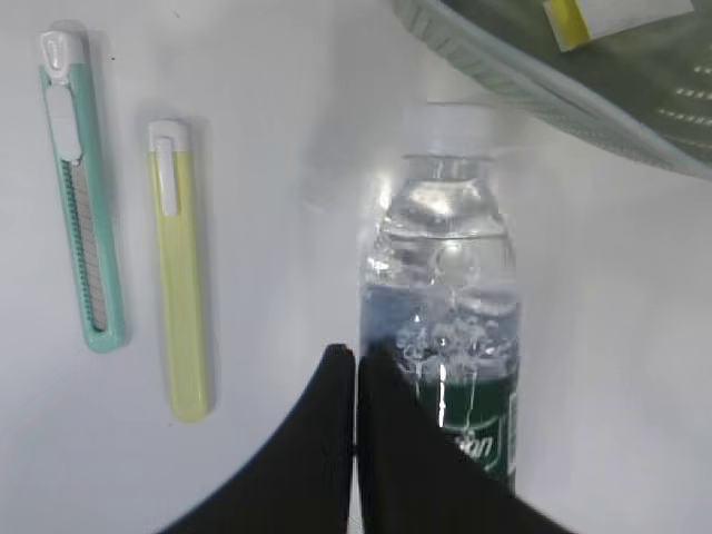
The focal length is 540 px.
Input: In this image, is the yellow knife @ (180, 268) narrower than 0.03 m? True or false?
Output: true
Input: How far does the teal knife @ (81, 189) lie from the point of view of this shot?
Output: 0.215 m
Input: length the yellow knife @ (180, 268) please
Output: 0.127 m
